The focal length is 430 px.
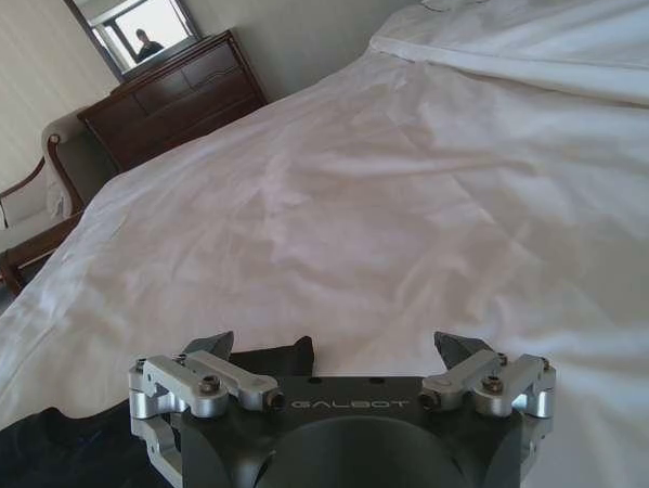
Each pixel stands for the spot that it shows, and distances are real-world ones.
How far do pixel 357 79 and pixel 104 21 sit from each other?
2.65 m

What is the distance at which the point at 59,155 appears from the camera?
2.64m

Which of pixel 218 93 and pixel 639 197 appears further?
pixel 218 93

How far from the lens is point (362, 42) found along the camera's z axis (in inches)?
126.18

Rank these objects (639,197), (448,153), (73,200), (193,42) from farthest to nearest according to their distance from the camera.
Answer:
(193,42), (73,200), (448,153), (639,197)

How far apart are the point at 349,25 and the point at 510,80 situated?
2853 millimetres

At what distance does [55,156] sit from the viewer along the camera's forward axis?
8.617 feet

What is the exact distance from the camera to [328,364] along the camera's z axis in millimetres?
379

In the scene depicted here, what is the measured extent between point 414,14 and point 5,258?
1.73 metres

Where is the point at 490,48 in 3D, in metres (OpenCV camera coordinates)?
(0.273, -0.322, 0.699)

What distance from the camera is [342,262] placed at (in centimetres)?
49.5

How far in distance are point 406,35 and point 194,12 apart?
7.939ft

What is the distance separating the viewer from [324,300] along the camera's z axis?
1.503 ft

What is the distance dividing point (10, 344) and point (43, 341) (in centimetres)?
15.3

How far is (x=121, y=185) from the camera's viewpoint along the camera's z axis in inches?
52.93

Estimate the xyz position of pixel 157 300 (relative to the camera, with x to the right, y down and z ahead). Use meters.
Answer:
(-0.237, 0.081, 0.596)

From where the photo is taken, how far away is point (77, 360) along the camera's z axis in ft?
1.81

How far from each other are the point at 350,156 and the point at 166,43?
2.94 m

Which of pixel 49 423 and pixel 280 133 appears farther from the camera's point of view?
pixel 280 133

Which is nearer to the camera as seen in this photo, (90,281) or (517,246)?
(517,246)

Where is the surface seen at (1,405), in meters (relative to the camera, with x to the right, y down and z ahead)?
(-0.408, 0.204, 0.523)

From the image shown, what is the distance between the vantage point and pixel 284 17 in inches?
121.14

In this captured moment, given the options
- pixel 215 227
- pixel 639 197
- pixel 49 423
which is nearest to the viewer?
pixel 639 197
